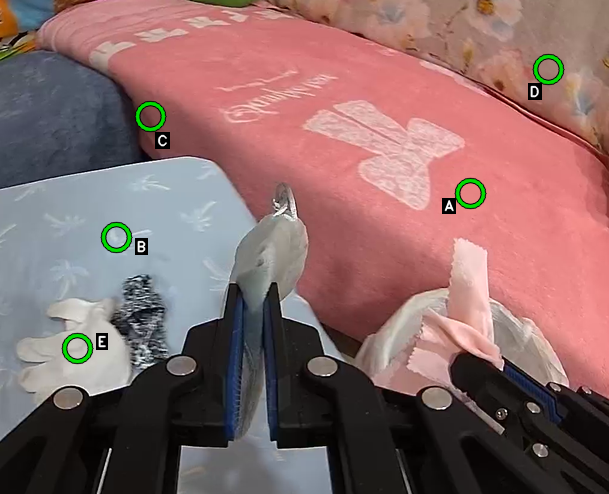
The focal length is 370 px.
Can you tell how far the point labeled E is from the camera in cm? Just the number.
26.5
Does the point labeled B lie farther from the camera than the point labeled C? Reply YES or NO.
NO
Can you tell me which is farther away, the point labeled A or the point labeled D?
point labeled D
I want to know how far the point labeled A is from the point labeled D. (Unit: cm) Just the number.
55.1
